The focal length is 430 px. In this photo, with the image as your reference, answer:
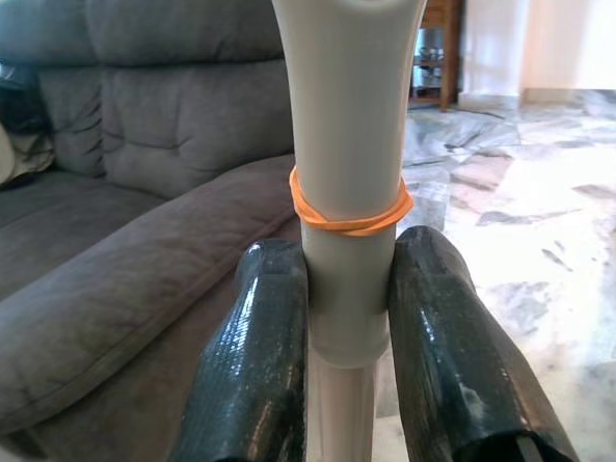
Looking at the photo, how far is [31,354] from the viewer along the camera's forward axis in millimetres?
492

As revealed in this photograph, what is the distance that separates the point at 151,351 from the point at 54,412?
0.13 meters

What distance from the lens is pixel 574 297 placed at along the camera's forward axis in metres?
1.16

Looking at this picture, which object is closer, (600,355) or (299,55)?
(299,55)

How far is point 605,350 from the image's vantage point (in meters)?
1.00

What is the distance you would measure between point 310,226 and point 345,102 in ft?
0.09

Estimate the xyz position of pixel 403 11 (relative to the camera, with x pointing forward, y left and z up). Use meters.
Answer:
(0.062, -0.014, 0.032)

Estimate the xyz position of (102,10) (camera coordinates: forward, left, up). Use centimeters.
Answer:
(105.3, 50.8, 54.4)

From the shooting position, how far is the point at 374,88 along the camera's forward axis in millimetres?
67

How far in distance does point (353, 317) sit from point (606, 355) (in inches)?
45.97

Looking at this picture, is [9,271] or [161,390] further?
[9,271]

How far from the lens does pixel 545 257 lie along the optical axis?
1318 mm

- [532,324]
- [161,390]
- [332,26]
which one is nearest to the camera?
[332,26]

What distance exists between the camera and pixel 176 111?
0.97m

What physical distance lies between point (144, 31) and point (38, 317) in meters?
0.70

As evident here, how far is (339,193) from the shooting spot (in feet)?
0.25

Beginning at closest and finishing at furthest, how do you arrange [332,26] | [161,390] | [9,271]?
1. [332,26]
2. [161,390]
3. [9,271]

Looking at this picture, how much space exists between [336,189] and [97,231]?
37.53 inches

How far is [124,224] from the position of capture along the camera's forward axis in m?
0.93

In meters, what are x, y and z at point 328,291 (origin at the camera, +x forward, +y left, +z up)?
(0.091, -0.004, -0.013)

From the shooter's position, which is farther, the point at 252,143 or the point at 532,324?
the point at 532,324

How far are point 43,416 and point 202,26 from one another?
2.385 feet

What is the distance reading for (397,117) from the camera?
0.239ft
